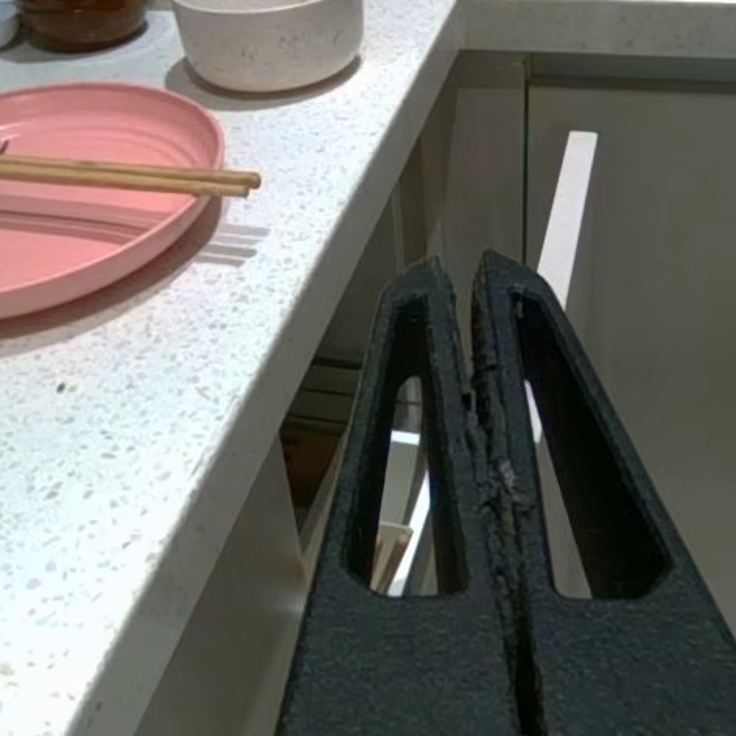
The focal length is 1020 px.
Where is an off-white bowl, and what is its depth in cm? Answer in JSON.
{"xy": [265, 17], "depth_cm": 55.7}
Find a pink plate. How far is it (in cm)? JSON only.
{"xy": [5, 209], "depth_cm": 49.4}
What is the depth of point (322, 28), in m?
0.573
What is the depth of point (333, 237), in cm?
47.1
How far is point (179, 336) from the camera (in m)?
0.411
